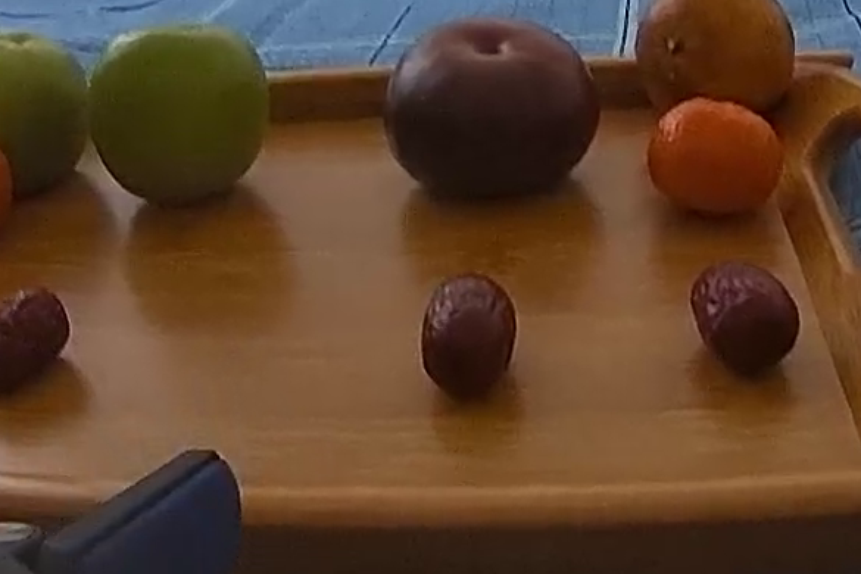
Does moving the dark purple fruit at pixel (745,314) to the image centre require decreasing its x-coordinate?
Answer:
yes
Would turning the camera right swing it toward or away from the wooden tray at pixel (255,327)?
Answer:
away from
